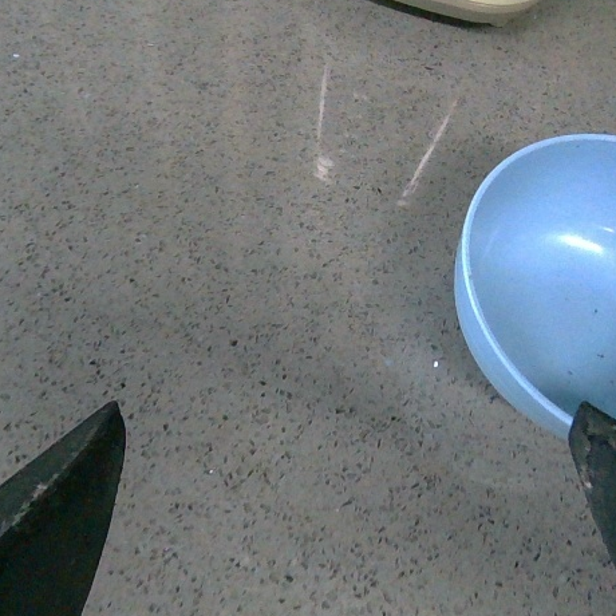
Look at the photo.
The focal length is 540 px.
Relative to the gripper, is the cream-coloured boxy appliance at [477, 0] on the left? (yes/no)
No.
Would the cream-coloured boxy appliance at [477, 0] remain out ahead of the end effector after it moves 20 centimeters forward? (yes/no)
Yes.
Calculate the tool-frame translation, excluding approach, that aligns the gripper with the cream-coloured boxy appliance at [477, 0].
Right: 9.9 centimeters / up: 7.1 centimeters.
